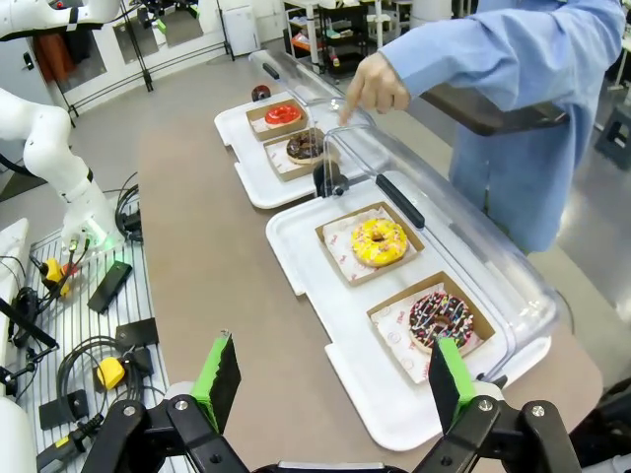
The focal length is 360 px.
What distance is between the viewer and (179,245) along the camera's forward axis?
676mm

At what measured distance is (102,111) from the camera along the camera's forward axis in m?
3.266

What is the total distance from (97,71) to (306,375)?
420.1cm

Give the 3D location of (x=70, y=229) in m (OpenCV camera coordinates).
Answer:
(-0.683, -0.044, 0.831)

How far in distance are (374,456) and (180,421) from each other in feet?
1.318

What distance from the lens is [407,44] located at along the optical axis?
1.139ft

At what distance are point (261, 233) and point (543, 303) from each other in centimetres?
49.6

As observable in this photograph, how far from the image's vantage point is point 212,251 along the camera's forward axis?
0.656 metres

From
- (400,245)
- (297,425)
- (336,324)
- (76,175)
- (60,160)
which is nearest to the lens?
(297,425)

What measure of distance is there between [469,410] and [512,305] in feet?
0.936

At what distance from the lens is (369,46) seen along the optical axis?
3.122 metres

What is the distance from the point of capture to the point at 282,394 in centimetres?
46.9

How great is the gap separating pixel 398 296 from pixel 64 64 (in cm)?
413.6

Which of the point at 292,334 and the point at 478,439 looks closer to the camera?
the point at 478,439

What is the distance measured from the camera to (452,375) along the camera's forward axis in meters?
0.106

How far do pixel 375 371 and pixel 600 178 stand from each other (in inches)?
94.33

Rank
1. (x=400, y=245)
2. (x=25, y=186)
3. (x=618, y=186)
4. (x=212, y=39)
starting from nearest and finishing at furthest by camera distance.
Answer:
(x=400, y=245) < (x=618, y=186) < (x=25, y=186) < (x=212, y=39)

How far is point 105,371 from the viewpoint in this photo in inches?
24.38

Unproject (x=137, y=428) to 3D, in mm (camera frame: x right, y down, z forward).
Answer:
(-50, 51, 82)

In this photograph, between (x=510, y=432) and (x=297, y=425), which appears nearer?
(x=510, y=432)

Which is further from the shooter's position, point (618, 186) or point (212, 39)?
point (212, 39)

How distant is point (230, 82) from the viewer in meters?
3.140

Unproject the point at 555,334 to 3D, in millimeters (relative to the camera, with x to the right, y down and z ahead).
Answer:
(378, 142, 464)
